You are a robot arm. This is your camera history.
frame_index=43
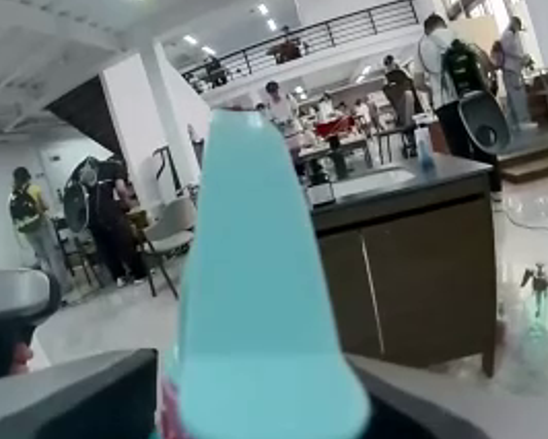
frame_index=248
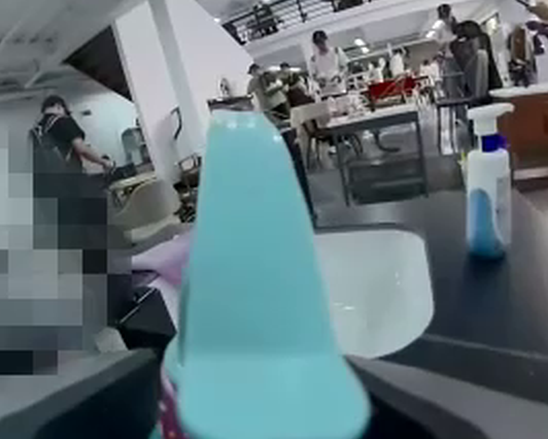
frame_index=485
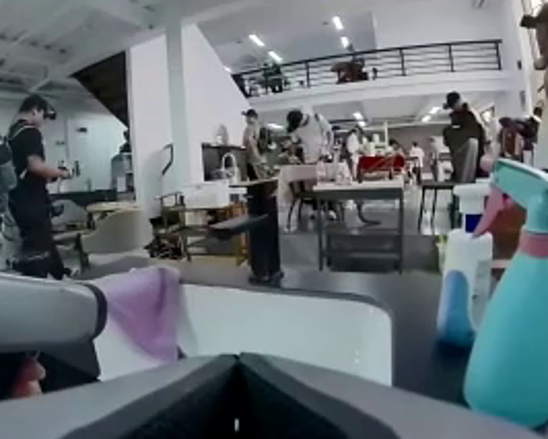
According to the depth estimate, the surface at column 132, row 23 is 2.8 m from the camera.
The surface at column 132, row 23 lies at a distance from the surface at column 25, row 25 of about 1.3 m.
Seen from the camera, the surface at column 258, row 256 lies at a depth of 0.6 m.
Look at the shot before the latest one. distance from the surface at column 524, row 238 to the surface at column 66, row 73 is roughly 6.2 m
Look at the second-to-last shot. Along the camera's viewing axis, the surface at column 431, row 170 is 2.6 m out.
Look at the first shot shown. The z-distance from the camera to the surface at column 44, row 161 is 4.8 m.
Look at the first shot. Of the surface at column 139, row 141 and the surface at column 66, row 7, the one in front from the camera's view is the surface at column 66, row 7.
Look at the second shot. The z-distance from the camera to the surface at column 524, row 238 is 0.4 m.
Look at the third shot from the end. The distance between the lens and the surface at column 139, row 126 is 4.2 m.
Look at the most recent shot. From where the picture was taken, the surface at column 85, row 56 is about 3.3 m away.
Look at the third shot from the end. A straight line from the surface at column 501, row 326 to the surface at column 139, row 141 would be 4.5 m long.
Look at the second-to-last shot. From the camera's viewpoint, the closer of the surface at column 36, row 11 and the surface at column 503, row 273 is the surface at column 503, row 273.
